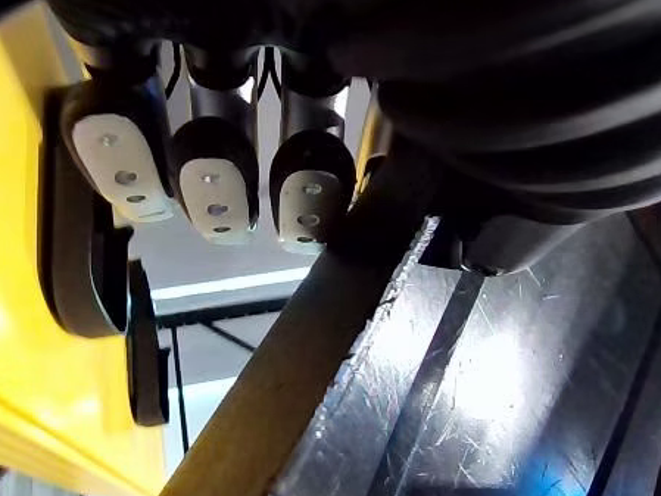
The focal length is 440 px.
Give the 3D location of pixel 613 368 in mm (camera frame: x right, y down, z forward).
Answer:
(109, 47, 174)

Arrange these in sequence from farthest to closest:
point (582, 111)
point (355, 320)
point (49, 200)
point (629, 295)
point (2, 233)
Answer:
point (49, 200) > point (2, 233) > point (629, 295) > point (355, 320) > point (582, 111)

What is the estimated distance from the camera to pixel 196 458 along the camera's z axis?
0.08 metres

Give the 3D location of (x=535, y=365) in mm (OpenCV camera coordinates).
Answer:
(70, 41, 154)

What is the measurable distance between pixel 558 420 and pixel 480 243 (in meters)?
0.10

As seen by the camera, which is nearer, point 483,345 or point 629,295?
point 483,345

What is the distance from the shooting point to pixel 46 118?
402 mm

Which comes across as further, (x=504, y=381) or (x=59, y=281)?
(x=59, y=281)

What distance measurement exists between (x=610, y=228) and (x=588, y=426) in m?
0.08

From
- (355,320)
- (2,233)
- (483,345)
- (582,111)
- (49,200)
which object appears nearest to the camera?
(582,111)

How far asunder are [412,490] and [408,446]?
0.43 inches

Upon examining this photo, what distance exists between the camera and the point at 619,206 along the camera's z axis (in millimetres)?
79

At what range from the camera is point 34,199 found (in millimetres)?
350

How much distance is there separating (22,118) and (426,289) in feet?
1.21

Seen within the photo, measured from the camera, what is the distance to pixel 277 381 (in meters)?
0.09

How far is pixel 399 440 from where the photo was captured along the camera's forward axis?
11.6 cm

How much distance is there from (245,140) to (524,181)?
0.193 ft

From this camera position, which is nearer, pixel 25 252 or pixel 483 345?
pixel 483 345

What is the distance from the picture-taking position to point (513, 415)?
145 mm

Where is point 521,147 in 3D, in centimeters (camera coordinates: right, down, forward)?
(2.8, -1.5, 6.8)

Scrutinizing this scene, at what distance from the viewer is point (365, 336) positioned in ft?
0.28

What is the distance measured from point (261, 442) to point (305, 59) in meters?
0.07

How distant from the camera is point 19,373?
0.28 metres
